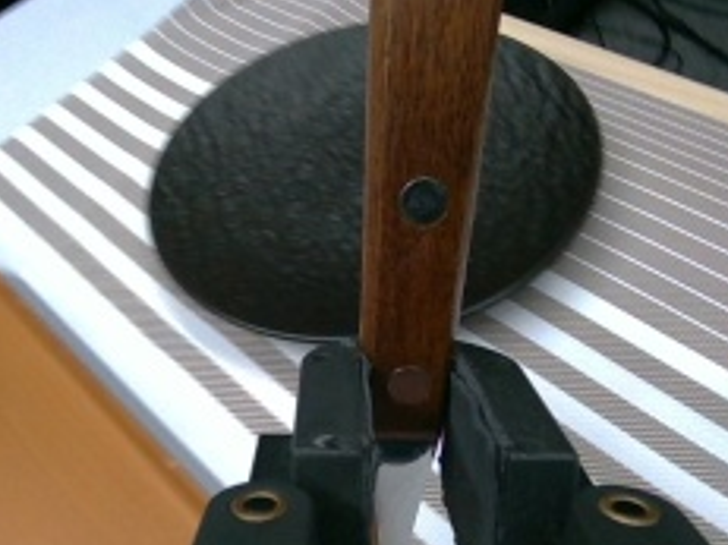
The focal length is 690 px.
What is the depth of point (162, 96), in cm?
40.7
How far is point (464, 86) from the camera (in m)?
0.076
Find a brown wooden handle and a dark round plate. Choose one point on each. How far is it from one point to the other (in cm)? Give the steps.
Brown wooden handle: pixel (433, 4), depth ≈ 7.1 cm
Dark round plate: pixel (260, 171), depth ≈ 34.3 cm
Gap across the image ≈ 7.1 cm
Depth gap = 34.3 − 7.1 = 27.2 cm
Distance = √(gap across the image² + depth gap²) = √(7.1² + 27.2²) = 28.1 cm
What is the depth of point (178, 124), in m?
0.355
